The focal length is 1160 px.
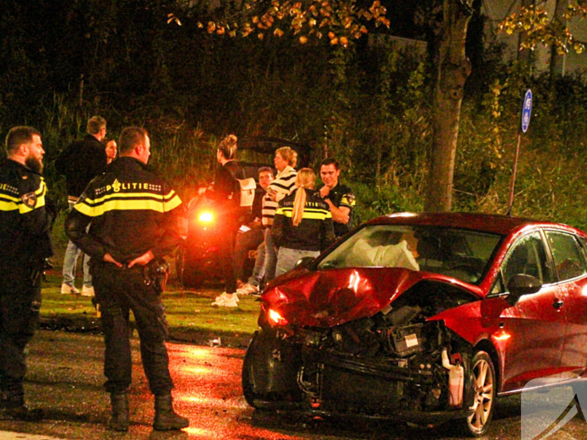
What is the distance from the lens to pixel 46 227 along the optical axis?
783 cm

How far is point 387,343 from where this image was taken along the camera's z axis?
25.9 ft

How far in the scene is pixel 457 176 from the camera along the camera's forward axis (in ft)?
85.1

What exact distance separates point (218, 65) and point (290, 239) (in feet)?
48.1

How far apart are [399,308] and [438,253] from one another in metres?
1.20

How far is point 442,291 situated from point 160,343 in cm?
210

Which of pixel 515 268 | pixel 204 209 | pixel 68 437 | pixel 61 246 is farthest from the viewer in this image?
pixel 61 246

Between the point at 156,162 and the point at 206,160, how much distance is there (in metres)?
1.18

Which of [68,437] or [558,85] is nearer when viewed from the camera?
[68,437]

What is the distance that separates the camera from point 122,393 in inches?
300

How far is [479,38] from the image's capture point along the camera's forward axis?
107 feet

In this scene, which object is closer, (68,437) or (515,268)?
(68,437)

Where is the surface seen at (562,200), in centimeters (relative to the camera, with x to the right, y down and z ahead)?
(609, -44, 2628)

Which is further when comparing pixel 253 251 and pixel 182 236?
pixel 253 251

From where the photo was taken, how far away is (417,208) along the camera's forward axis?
77.9ft

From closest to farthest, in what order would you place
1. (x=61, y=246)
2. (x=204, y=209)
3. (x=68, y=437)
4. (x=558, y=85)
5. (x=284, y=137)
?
(x=68, y=437) → (x=204, y=209) → (x=61, y=246) → (x=284, y=137) → (x=558, y=85)

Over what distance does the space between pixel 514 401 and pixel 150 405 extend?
326 centimetres

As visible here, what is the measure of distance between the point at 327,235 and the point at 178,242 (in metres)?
4.91

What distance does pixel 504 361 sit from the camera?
847cm

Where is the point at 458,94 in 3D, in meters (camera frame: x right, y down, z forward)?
(2.26, -1.72, 15.86)

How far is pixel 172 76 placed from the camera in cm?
2623

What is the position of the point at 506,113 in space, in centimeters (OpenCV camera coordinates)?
(527, -263, 2867)

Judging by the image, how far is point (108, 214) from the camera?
7.69m
